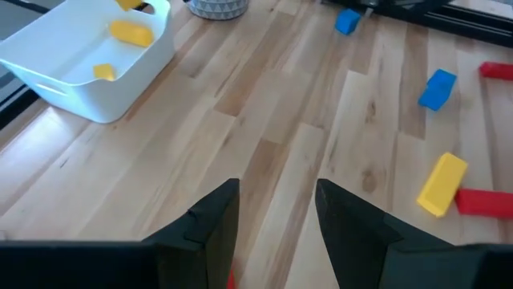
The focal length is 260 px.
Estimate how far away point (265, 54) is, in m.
0.46
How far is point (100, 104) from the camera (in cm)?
32.6
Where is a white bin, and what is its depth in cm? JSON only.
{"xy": [65, 43], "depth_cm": 38.8}
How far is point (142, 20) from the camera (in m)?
0.42
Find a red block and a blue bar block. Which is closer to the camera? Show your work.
Red block: pixel (483, 203), depth ≈ 31.0 cm
Blue bar block: pixel (348, 18), depth ≈ 48.6 cm
Compare the depths: 31.0 < 48.6
Closer: red block
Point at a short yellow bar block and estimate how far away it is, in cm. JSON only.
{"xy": [435, 197], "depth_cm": 31.4}
